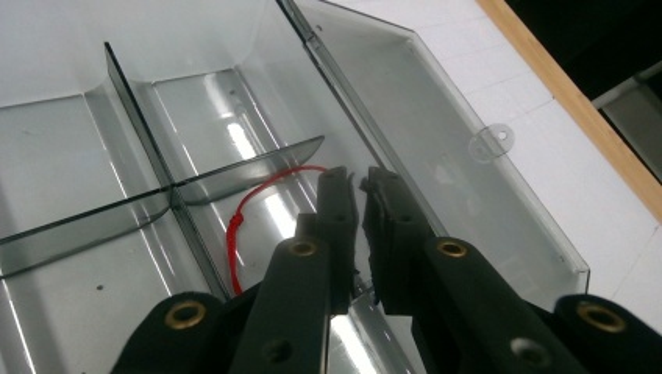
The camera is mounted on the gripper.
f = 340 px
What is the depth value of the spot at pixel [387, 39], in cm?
around 22.3 centimetres

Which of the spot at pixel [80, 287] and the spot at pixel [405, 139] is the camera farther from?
the spot at pixel [405, 139]

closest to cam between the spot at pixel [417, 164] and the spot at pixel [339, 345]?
the spot at pixel [339, 345]

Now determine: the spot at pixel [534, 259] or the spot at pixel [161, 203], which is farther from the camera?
the spot at pixel [534, 259]

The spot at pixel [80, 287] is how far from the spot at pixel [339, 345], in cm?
around 8.9 centimetres

